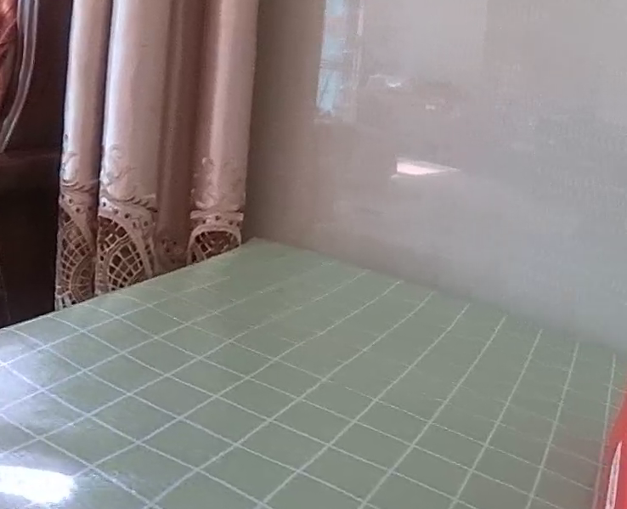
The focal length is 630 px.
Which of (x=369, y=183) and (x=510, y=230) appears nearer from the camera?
(x=510, y=230)

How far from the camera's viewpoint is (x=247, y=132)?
2.243 ft

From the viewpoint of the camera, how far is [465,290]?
0.638m

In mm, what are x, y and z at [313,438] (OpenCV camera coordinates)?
(1, 95, 321)

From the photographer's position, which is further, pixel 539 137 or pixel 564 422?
pixel 539 137

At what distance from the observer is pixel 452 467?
0.316 metres

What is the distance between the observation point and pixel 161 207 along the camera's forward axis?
67.5 centimetres

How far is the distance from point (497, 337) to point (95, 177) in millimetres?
428

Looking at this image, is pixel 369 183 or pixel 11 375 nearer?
pixel 11 375

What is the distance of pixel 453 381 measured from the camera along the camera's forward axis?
0.420 metres

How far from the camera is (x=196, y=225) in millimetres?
698

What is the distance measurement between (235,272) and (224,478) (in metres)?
0.304

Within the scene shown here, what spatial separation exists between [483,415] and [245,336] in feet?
0.552

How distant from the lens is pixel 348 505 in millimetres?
271

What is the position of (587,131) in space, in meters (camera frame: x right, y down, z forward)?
(0.263, -0.125, 0.562)

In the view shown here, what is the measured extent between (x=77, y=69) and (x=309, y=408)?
45.9 cm

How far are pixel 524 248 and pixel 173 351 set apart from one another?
1.225ft

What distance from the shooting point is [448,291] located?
2.125 feet

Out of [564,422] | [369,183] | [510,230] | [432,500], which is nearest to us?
[432,500]

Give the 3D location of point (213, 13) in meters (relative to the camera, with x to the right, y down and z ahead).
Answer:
(-0.095, -0.260, 0.640)

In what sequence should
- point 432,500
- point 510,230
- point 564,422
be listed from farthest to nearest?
1. point 510,230
2. point 564,422
3. point 432,500

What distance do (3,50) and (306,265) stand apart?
1.524 feet

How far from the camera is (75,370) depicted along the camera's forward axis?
34.5 centimetres
